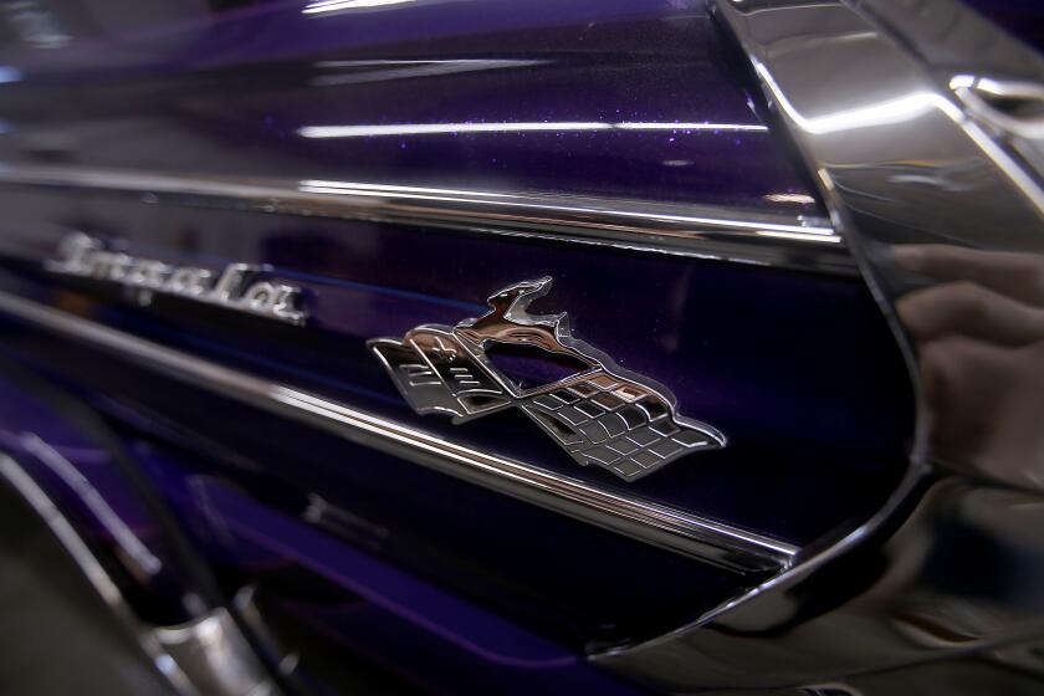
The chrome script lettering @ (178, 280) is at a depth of 50.7 centimeters.
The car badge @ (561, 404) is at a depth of 37.4 centimeters.
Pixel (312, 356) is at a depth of 45.7 centimeters.
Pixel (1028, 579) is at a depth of 30.0 centimeters.
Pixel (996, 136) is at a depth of 29.4 centimeters.
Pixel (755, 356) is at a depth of 33.7 centimeters.
